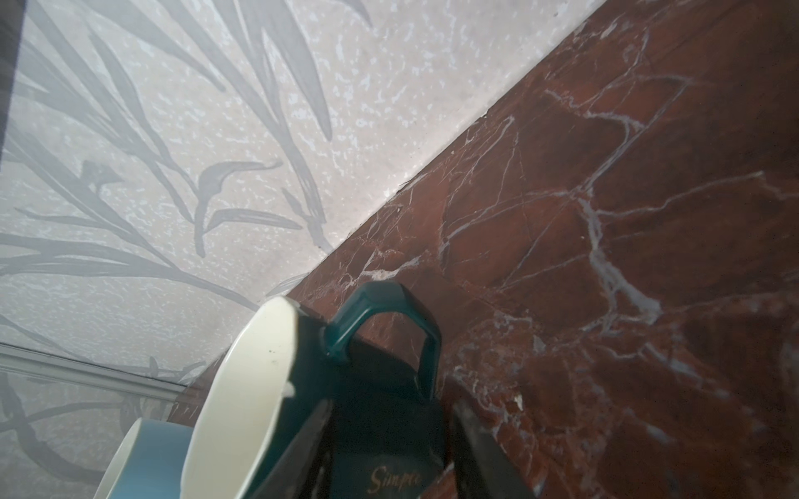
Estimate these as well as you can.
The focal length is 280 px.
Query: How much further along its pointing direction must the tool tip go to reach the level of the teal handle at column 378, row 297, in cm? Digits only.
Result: 2.9
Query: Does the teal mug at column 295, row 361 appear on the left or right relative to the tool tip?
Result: left
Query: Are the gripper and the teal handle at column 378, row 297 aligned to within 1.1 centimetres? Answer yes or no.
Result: No
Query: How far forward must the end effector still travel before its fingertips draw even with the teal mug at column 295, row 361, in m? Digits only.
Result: 0.011
